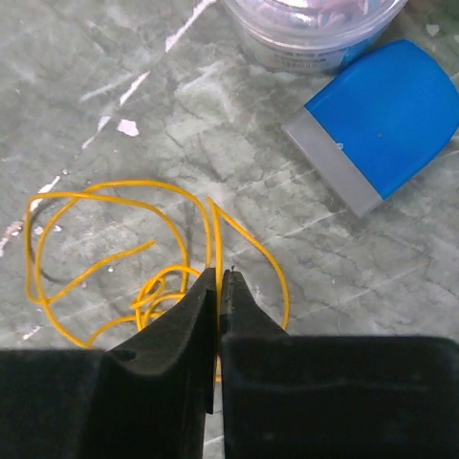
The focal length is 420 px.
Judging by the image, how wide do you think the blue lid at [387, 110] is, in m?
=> 0.041 m or so.
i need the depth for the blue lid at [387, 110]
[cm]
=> It's about 13.7 cm away.
